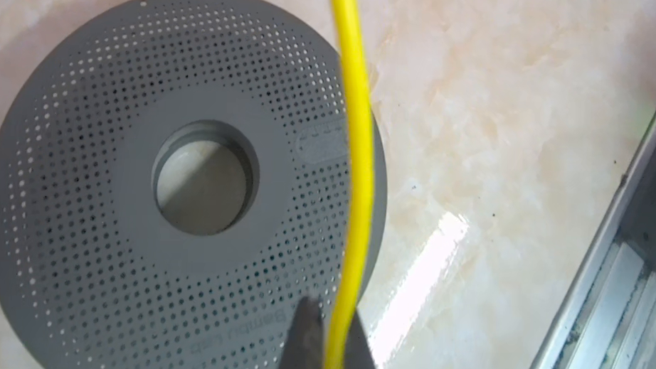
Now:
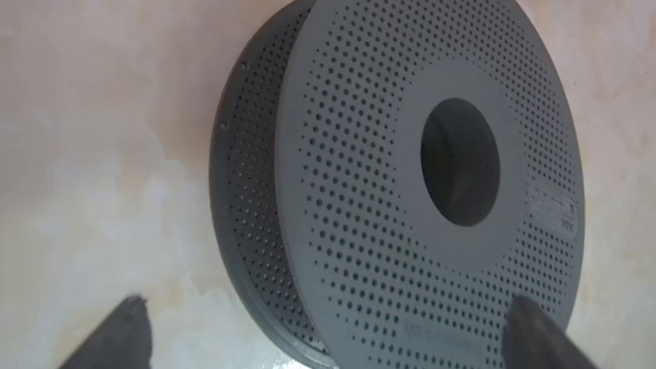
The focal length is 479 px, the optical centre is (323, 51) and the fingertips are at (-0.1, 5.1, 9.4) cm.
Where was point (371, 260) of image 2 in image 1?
[134, 325]
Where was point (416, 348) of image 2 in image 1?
[210, 356]
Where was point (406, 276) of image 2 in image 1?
[176, 311]
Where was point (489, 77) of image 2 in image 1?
[206, 83]
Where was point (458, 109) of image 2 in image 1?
[197, 127]
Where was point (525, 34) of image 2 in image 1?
[235, 10]
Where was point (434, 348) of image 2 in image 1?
[230, 345]
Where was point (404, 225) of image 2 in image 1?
[157, 275]
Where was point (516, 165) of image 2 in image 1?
[270, 134]
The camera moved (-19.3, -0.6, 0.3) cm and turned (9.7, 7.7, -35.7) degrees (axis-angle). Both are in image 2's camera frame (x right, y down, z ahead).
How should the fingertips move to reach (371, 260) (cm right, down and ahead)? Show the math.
In image 1: (134, 325)
Lens distortion: small
Corrected for the turn = (134, 325) rotated by (-9.7, -7.7, 35.7) degrees = (-146, 247)
Disparity in x = -146 - 371 = -517 px
Pixels from centre = -146 - 323 = -469 px
Depth = (focal length * move right - pixels from centre * move ahead) / disparity = (479 * (-19.3) - (-469) * 0.3) / (-517) = (-9244.7 - (-140.7)) / (-517) = -9104 / (-517) = 17.6 cm
Right of the camera ~ 1.8 cm
Down from the camera ~ 7.2 cm
Offset = (right, down, depth) - fingertips = (1.8, 7.2, 17.6) - (-0.1, 5.1, 9.4) = (1.9, 2.1, 8.2) cm
Would the fingertips close on that exact spot? no
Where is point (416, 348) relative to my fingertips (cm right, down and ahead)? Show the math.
In image 1: (210, 356)
Lens distortion: small
Corrected for the turn = (210, 356) rotated by (-9.7, -7.7, 35.7) degrees = (-94, 330)
Disparity in x = -94 - 416 = -510 px
Pixels from centre = -94 - 323 = -417 px
Depth = (focal length * move right - pixels from centre * move ahead) / disparity = (479 * (-19.3) - (-417) * 0.3) / (-510) = (-9244.7 - (-125.1)) / (-510) = -9119.6 / (-510) = 17.9 cm
Right of the camera ~ 3.5 cm
Down from the camera ~ 10.4 cm
Offset = (right, down, depth) - fingertips = (3.5, 10.4, 17.9) - (-0.1, 5.1, 9.4) = (3.6, 5.3, 8.5) cm
Would the fingertips close on that exact spot? no
